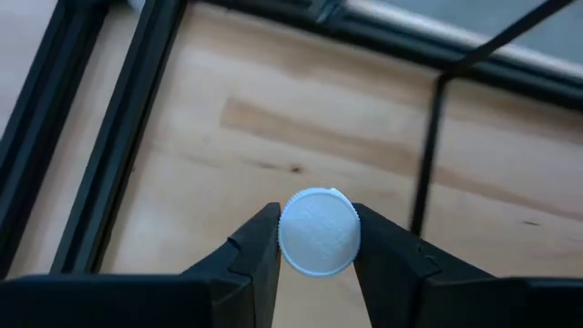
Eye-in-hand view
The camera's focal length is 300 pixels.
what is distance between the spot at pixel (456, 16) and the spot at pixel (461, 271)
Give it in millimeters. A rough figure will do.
274 millimeters
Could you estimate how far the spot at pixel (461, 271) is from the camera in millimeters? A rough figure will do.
61 millimeters
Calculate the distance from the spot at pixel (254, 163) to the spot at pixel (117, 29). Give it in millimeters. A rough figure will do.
151 millimeters
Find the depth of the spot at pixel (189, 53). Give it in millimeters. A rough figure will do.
232 millimeters
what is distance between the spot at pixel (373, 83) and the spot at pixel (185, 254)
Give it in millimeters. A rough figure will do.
198 millimeters
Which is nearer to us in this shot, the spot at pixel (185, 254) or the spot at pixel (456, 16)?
the spot at pixel (185, 254)
